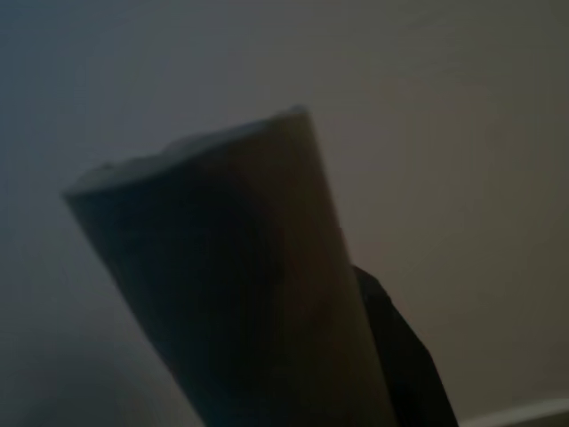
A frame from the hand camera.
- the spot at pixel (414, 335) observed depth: 7.6 centimetres
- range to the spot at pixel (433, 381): 7.1 centimetres
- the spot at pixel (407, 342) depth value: 7.2 centimetres
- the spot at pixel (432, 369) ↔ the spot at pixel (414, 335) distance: 0.7 centimetres
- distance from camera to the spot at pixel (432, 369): 7.4 centimetres
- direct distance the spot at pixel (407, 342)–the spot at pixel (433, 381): 0.9 centimetres
